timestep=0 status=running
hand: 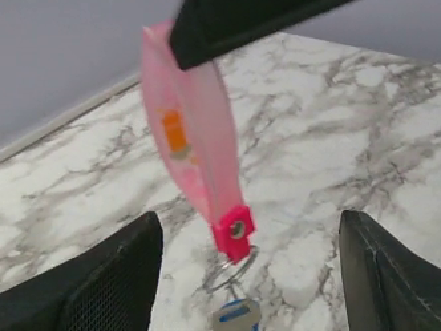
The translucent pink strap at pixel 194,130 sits 7 inches from the camera.
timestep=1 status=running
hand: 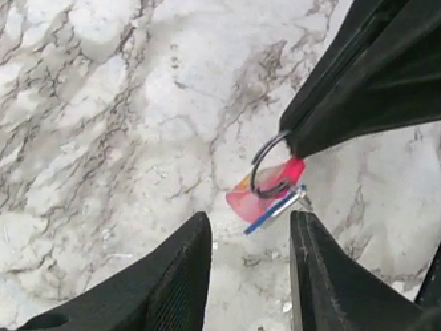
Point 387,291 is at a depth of 3 inches.
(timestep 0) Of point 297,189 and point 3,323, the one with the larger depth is point 297,189.
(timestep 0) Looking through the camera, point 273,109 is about 25 inches away.
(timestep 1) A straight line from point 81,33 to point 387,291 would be 15 inches long.
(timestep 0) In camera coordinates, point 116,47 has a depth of 29 inches.
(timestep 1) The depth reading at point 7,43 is 16 inches.
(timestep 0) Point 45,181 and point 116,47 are 10 inches apart.
